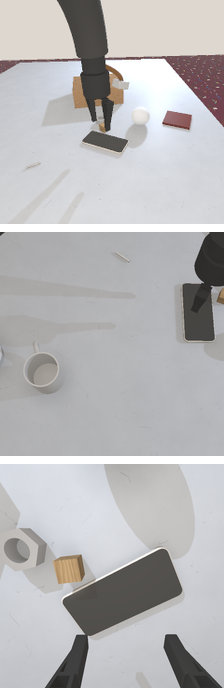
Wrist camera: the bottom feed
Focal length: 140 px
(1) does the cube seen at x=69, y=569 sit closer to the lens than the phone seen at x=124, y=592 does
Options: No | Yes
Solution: Yes
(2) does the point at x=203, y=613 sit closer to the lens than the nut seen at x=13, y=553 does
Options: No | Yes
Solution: No
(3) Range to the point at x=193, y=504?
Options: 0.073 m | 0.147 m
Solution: 0.147 m
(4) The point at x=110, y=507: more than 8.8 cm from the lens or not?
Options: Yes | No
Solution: Yes
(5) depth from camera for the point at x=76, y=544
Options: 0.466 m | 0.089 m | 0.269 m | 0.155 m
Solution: 0.155 m
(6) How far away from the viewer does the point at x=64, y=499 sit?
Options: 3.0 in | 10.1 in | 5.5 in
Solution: 5.5 in
